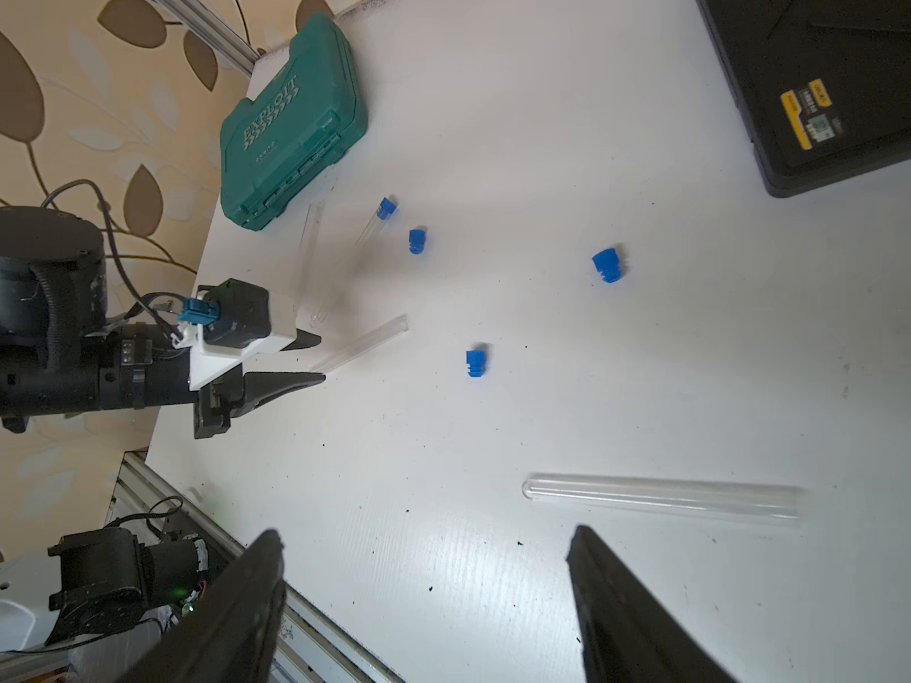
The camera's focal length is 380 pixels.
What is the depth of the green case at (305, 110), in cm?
50.1
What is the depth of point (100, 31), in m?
0.579
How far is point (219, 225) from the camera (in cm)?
65.5
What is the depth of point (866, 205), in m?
0.219
